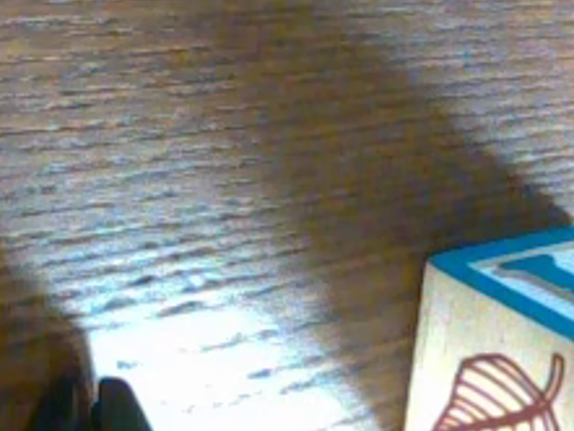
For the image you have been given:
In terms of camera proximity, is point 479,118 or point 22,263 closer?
point 22,263

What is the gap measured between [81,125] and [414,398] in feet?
0.209

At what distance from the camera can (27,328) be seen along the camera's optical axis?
0.299 ft

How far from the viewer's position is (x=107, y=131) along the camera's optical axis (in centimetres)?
8.8

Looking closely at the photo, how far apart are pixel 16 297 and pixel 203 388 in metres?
0.029

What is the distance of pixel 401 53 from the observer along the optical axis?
10.8 centimetres

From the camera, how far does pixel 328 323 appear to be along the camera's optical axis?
116 millimetres

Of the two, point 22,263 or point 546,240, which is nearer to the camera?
point 22,263

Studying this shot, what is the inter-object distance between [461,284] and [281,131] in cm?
3.1

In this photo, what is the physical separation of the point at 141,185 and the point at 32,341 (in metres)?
0.021

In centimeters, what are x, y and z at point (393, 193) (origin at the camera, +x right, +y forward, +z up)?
(1.3, 11.5, 0.3)

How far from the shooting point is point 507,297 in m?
0.110

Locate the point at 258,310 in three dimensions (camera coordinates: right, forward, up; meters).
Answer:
(-0.004, 0.109, -0.012)

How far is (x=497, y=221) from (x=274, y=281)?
37 millimetres

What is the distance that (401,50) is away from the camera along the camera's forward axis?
0.353 feet

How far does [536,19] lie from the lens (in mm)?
119

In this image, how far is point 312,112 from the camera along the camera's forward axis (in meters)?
0.103

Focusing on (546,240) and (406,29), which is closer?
(406,29)

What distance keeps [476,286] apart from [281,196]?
2.7 centimetres

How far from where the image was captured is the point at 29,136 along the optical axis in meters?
0.084

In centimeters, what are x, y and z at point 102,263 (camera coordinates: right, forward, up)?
(-2.1, 9.4, -0.6)
